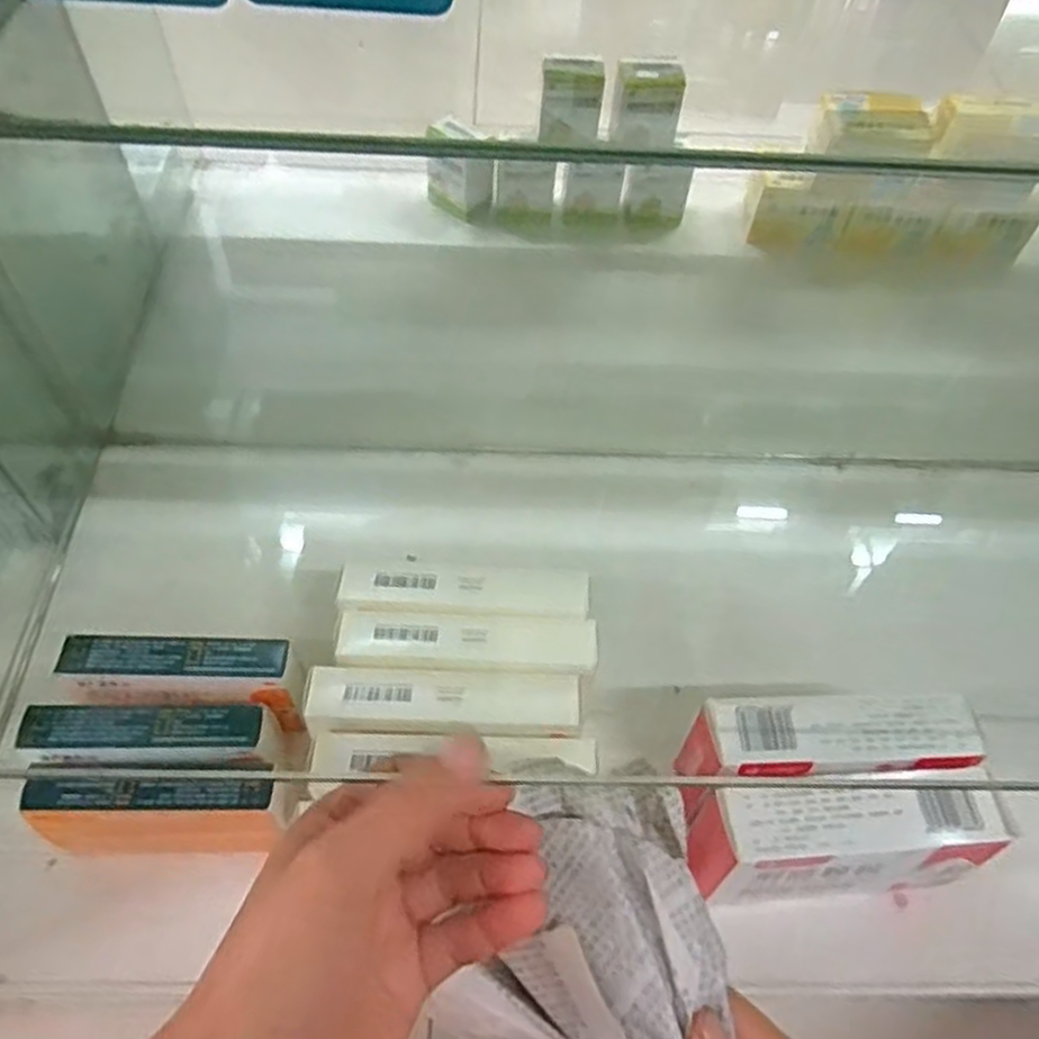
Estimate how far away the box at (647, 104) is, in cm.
77.4
